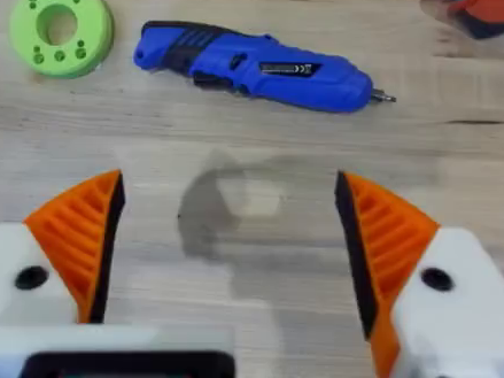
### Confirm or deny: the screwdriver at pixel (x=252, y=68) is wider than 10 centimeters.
no

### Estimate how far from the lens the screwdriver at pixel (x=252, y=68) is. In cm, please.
34.4 centimeters

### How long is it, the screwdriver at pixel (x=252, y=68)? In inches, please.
8.6 inches

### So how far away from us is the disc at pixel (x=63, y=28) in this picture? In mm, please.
391 millimeters

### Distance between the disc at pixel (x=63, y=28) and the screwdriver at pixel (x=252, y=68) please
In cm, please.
18.6 centimeters

